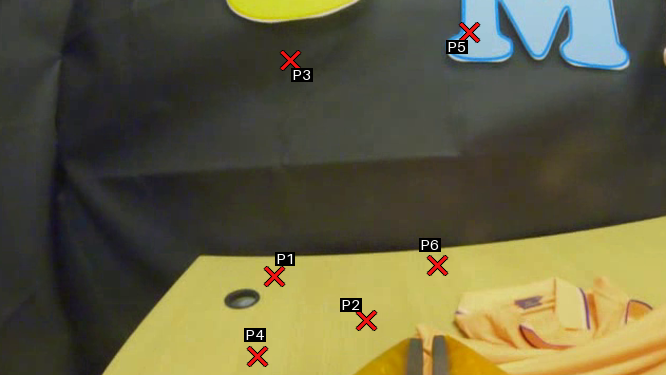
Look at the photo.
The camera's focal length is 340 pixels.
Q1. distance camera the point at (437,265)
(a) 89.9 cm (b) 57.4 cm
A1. (b)

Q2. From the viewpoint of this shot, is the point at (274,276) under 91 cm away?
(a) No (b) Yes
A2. (b)

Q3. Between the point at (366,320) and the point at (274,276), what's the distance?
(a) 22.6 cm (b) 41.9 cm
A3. (a)

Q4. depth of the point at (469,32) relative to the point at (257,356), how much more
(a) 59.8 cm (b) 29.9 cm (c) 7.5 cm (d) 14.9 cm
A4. (d)

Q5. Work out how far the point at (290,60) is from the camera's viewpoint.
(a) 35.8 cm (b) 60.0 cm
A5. (b)

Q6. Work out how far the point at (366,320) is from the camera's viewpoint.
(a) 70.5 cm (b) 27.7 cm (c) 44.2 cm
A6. (c)

